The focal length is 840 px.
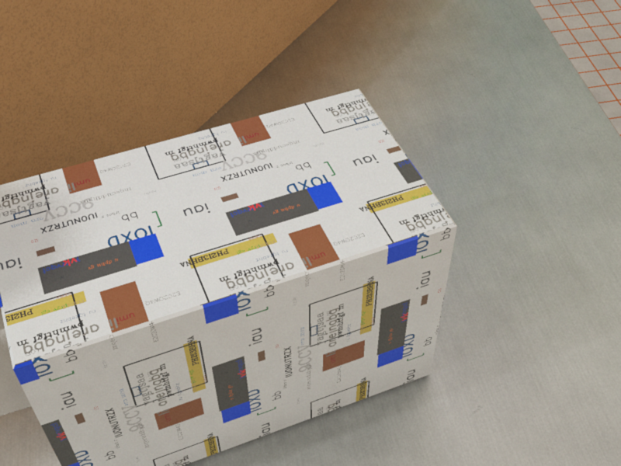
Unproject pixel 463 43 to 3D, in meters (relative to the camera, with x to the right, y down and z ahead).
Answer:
(0.080, -0.098, 0.434)

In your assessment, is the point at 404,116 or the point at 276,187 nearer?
the point at 276,187

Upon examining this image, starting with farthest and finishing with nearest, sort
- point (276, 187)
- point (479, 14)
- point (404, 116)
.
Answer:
point (479, 14) → point (404, 116) → point (276, 187)

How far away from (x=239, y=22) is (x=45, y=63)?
11.9cm

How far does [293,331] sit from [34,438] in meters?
0.11

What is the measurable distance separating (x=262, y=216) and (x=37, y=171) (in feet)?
0.36

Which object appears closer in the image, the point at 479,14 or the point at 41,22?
the point at 41,22

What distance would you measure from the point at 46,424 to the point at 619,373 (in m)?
0.20

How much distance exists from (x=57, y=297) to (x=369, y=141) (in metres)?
0.11

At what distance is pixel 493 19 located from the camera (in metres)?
0.45

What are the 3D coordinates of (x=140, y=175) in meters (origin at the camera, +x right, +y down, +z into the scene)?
(-0.052, -0.018, 0.255)

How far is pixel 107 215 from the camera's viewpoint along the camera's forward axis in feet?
0.80

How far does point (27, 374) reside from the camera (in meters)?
0.21

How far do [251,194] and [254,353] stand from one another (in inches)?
1.85

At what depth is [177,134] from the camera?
1.237ft

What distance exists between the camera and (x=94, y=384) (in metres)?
0.23

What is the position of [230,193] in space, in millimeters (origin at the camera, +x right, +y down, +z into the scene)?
(-24, -12, 249)

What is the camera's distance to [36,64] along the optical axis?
28.5 cm

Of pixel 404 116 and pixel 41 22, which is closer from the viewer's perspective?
pixel 41 22

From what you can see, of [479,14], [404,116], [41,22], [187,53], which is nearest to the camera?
[41,22]

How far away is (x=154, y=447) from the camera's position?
262 mm

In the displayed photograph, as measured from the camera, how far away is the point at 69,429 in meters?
0.24

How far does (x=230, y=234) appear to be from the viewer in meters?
0.24
